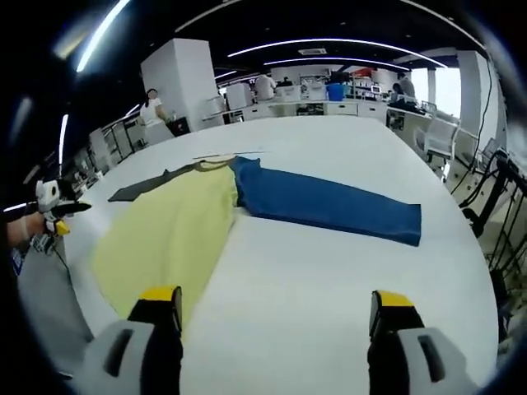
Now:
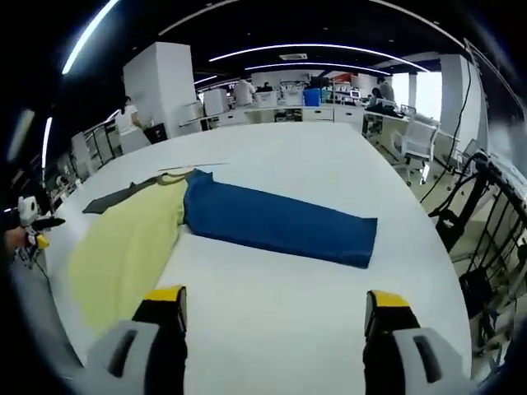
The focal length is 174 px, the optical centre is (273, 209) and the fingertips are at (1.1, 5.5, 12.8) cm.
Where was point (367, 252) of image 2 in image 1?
[417, 232]
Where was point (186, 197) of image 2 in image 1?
[237, 181]
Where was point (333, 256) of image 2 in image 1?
[387, 234]
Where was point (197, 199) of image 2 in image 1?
[249, 183]
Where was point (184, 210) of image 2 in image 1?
[238, 192]
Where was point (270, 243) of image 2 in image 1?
[330, 223]
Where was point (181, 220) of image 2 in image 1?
[235, 202]
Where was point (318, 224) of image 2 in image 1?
[371, 207]
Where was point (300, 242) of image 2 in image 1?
[356, 223]
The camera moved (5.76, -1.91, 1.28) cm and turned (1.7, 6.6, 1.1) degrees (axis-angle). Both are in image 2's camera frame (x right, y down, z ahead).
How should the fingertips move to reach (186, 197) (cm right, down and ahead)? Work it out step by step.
Same point in image 1: (237, 181)
Lens distortion: too large to triangulate
Depth by eye ≈ 29.9 cm
Right of the camera ≈ -16.4 cm
Down from the camera ≈ -2.3 cm
Offset = (right, down, depth) - fingertips = (-16.4, -2.3, 29.9) - (1.1, 5.5, 12.8) = (-17.5, -7.8, 17.1) cm
Between the fingers? no
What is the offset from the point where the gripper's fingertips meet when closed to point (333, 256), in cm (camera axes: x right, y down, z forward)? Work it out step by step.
Same point in image 1: (387, 234)
Lens distortion: too large to triangulate
Depth by eye ≈ 18.7 cm
Right of the camera ≈ 6.9 cm
Down from the camera ≈ 5.3 cm
Offset = (right, down, depth) - fingertips = (6.9, 5.3, 18.7) - (1.1, 5.5, 12.8) = (5.8, -0.2, 5.9) cm
Between the fingers? no
